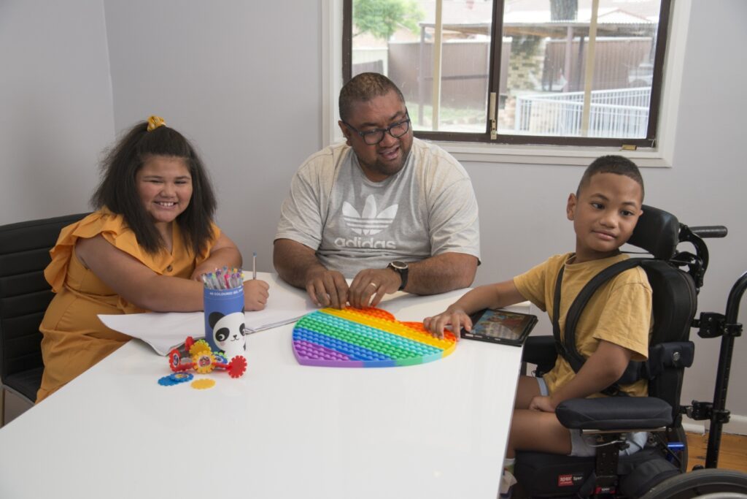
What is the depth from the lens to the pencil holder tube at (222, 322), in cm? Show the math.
Edge pixels: (225, 289), (227, 358)
Physical span parallel to the image plane ≈ 13.6 cm
Span in pixels = √((227 - 225)² + (358 - 289)²) = 69 px
Focal length ≈ 630 px
Depth = focal length × physical span / span in pixels = 630 × 13.6 / 69 = 124.2 cm
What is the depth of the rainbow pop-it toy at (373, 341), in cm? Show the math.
Edge pixels: (292, 337), (455, 338)
Physical span parallel to the image plane ≈ 34.4 cm
Span in pixels = √((455 - 292)² + (338 - 337)²) = 163 px
Depth = focal length × physical span / span in pixels = 630 × 34.4 / 163 = 133.0 cm
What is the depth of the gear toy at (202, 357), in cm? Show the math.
Edge pixels: (168, 354), (246, 361)
Physical span parallel to the image plane ≈ 15.3 cm
Span in pixels = √((246 - 168)² + (361 - 354)²) = 78 px
Depth = focal length × physical span / span in pixels = 630 × 15.3 / 78 = 123.6 cm
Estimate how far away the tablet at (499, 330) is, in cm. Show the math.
Edge pixels: (460, 336), (538, 320)
Physical span parallel to the image plane ≈ 18.5 cm
Span in pixels = √((538 - 460)² + (336 - 320)²) = 80 px
Depth = focal length × physical span / span in pixels = 630 × 18.5 / 80 = 145.7 cm
